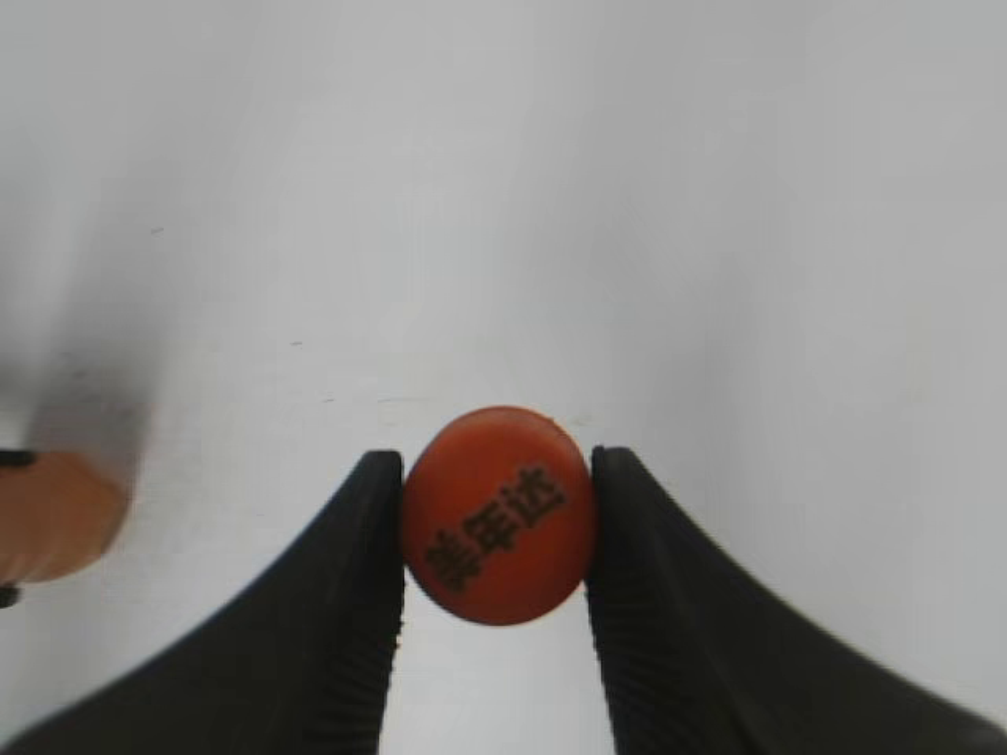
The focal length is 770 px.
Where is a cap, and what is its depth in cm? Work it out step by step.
Position in the image: (499, 513)
Edge pixels: (498, 406), (498, 625)
Size in the image = 625 − 406 = 219 px
Physical size ≈ 3.2 cm
Distance = focal length × physical size ÷ size in the image = 770 × 3.2 ÷ 219 = 11.3 cm
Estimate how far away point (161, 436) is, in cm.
38.0
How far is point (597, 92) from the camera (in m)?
0.394
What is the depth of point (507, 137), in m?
0.392
